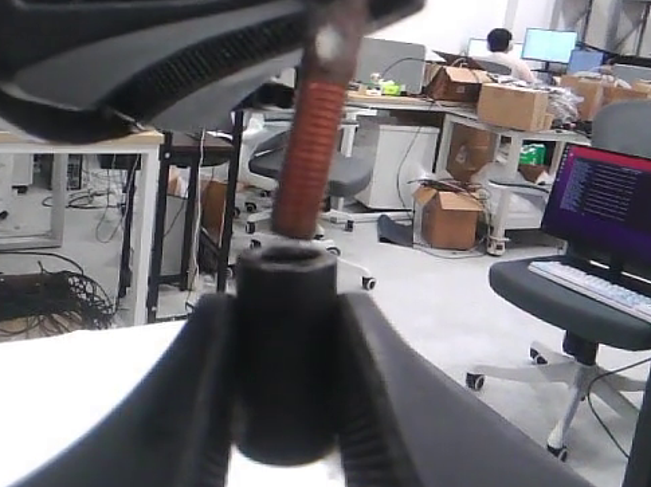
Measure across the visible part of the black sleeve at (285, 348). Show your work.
True span ~ 3.7 cm
Edges: (285, 240), (285, 466)
Span in pixels = 466 - 240 = 226 px
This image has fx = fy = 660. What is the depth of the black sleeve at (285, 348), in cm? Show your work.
Distance = focal length * true span / span in pixels = 660 * 3.7 / 226 = 10.8 cm
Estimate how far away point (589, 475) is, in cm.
169.4
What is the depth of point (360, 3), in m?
0.111
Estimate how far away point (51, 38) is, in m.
0.122
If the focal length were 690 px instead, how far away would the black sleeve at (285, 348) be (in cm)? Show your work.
Distance = focal length * true span / span in pixels = 690 * 3.7 / 226 = 11.3 cm
